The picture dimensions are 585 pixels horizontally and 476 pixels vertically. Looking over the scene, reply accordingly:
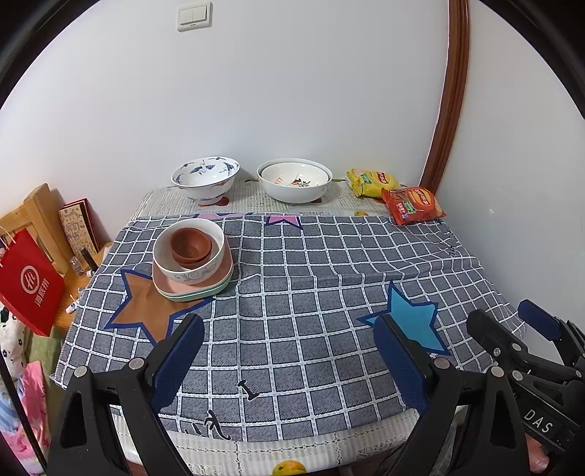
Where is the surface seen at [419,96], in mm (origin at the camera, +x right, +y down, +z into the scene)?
(430, -519, 509)

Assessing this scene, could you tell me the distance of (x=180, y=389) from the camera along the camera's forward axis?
0.767 ft

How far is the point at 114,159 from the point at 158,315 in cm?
55.5

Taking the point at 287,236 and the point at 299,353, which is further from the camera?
the point at 287,236

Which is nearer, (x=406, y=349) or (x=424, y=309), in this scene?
(x=406, y=349)

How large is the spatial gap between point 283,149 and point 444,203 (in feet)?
1.98

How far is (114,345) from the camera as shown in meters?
0.25

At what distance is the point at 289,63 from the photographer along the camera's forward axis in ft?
1.43

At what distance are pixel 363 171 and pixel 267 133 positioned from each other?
30.1cm

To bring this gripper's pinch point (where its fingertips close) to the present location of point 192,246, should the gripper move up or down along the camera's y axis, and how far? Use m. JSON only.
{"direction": "up", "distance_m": 0.049}

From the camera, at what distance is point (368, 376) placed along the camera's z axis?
10.47 inches

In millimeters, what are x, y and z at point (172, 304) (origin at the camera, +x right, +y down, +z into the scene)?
(-189, 81, 325)

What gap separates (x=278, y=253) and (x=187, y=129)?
1.462 feet

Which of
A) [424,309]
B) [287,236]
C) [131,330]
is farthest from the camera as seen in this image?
[287,236]

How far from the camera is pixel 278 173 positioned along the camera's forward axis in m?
0.61

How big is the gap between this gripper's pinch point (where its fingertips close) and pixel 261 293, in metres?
0.22

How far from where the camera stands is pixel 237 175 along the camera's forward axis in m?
0.64

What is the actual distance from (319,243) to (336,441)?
359mm

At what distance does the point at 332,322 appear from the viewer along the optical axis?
13.01 inches

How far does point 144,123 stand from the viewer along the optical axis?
18.26 inches

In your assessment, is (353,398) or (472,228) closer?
(353,398)

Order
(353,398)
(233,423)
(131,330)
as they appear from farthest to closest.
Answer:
(131,330) → (353,398) → (233,423)

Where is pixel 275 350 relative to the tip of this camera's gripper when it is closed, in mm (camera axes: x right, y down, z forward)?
(-17, 97, 162)

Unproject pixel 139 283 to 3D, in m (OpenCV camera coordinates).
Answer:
(-0.264, 0.051, 0.333)

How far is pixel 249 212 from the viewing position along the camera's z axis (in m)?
0.50

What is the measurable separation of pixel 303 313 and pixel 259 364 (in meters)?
0.10

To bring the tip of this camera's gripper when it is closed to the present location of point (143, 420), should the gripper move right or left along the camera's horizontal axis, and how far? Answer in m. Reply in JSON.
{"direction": "left", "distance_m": 0.043}
